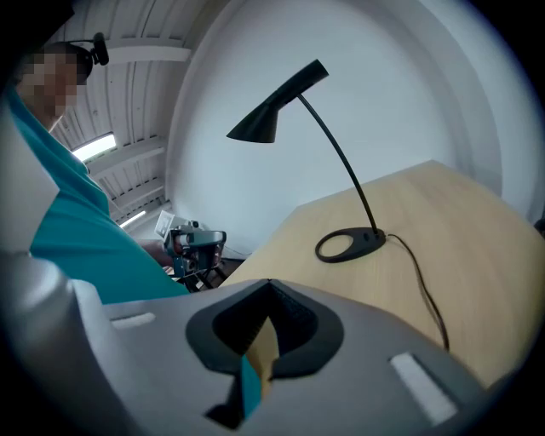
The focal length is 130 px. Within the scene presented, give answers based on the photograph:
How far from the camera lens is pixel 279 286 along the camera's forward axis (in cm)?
9.0

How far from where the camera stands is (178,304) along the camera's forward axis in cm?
5.4

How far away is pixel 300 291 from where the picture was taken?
83mm

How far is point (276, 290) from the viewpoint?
9.0 cm

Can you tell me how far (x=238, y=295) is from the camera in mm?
72

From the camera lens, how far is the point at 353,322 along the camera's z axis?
4.8 centimetres

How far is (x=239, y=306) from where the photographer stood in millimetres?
67
